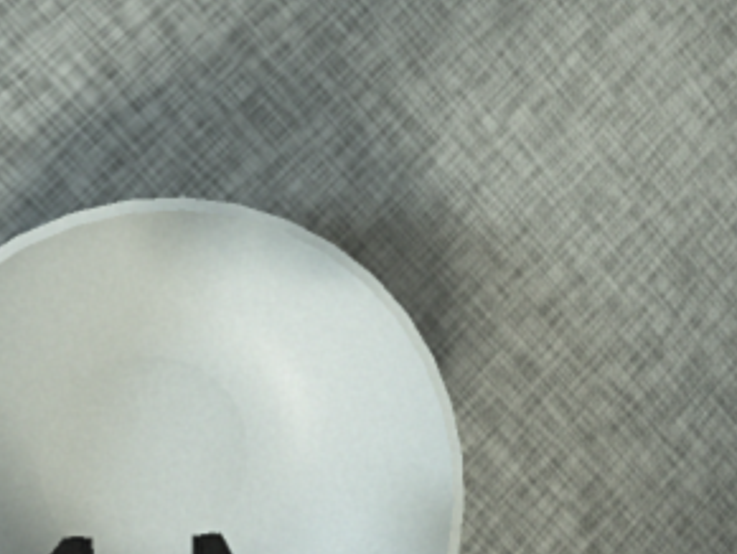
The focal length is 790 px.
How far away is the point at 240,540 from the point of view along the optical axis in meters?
0.241

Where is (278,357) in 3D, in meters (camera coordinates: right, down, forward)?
(-0.027, 0.023, 0.236)

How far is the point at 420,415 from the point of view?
0.735ft

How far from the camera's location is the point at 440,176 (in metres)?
0.261

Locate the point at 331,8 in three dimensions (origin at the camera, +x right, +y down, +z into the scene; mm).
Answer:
(-11, -83, 240)

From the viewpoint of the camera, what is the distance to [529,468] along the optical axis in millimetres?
284

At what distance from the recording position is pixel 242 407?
238 millimetres

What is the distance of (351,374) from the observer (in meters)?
0.233

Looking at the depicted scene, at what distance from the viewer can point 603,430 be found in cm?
29.4

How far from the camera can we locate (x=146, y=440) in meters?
0.227
